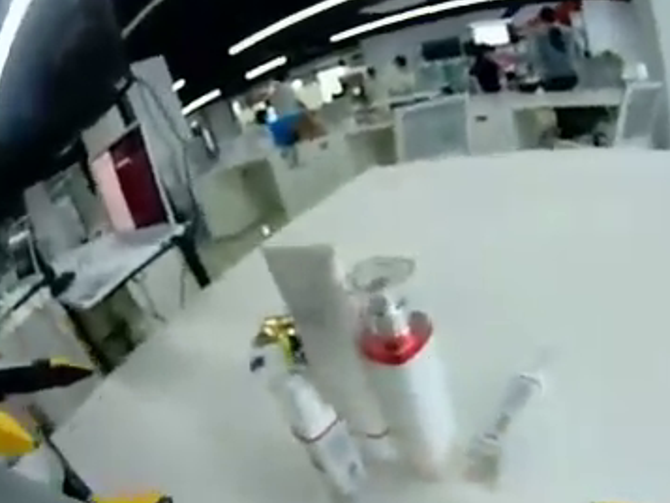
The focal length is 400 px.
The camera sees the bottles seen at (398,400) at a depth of 0.2 m.
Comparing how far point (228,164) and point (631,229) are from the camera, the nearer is point (631,229).
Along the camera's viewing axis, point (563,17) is 4.0 m out.
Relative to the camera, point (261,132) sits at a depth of 3.3 m.
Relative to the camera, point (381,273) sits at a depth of 0.2 m.
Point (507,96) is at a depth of 2.7 m.
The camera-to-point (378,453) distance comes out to 0.3 m.
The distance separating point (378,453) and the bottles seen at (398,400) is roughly 0.1 m.
